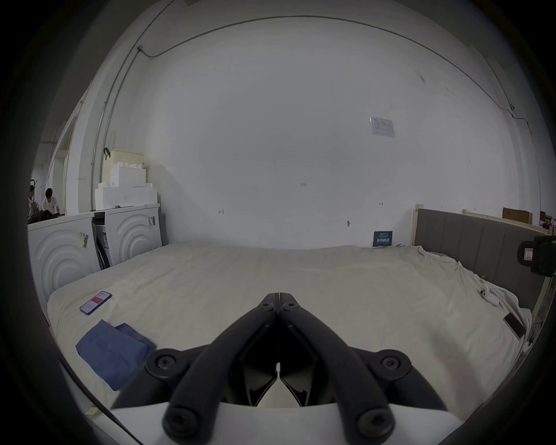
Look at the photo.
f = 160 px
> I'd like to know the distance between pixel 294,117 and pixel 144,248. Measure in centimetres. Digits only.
154.2
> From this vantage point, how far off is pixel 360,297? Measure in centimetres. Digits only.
50.2
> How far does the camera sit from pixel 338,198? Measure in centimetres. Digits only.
112.8
